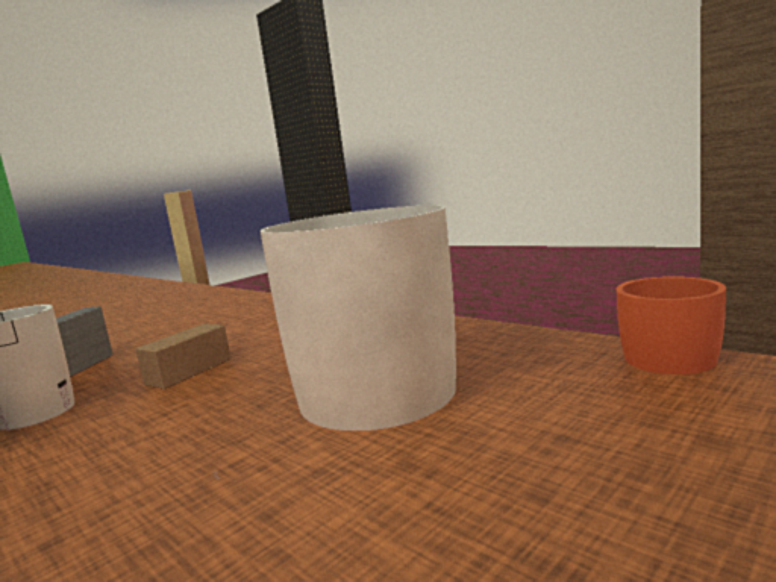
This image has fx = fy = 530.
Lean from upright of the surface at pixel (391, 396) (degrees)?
5 deg
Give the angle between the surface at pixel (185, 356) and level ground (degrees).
90 deg
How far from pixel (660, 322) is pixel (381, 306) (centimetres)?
13.9 cm
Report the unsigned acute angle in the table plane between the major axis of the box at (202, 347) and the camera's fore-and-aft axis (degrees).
35 deg
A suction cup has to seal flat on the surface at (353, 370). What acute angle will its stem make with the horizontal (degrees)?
3 deg
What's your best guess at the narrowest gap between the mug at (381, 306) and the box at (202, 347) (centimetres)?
9.4 cm
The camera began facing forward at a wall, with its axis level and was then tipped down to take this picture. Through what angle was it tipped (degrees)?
12 deg
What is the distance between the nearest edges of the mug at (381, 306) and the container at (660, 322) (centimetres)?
8.8 cm
